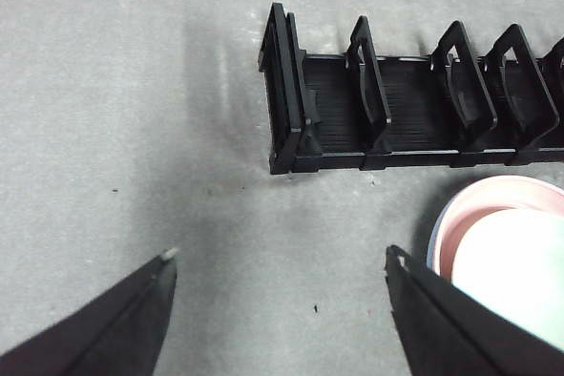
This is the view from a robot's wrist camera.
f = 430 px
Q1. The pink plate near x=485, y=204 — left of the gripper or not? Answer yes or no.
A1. No

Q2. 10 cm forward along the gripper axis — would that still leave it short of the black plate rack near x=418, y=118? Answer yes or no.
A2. Yes

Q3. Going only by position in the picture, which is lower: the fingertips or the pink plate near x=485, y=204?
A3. The fingertips

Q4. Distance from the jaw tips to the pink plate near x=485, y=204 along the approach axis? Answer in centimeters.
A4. About 25 cm

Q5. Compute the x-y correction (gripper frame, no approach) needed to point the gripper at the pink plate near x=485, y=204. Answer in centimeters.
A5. 18 cm right; 11 cm down

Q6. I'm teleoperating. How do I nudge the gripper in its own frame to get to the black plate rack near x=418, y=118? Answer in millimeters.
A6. 133 mm right; 43 mm down; 309 mm forward

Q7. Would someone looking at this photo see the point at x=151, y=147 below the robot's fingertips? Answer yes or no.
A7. No

